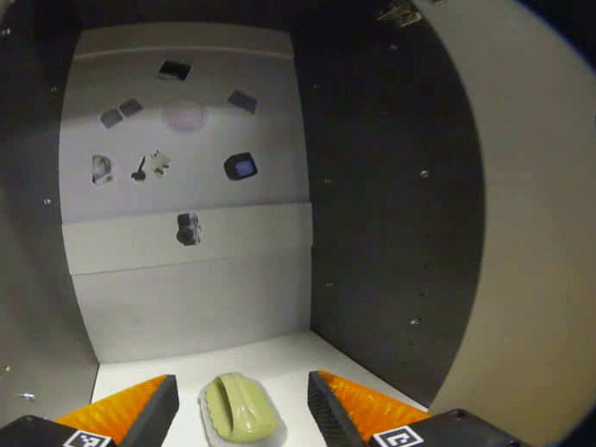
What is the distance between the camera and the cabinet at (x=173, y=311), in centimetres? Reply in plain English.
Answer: 35.6 centimetres from the camera.
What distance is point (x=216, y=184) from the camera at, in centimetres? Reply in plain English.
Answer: I'd say 37.6 centimetres.
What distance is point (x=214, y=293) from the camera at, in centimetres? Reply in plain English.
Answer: 38.4 centimetres from the camera.
